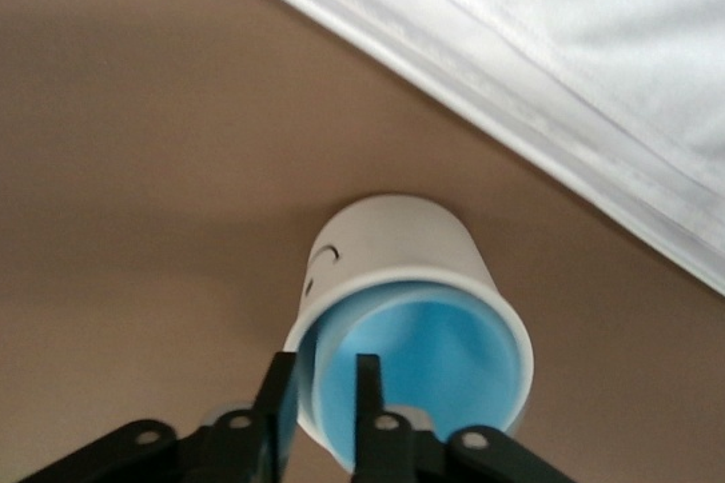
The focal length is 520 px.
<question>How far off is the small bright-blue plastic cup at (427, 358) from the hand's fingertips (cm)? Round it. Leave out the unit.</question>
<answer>9</answer>
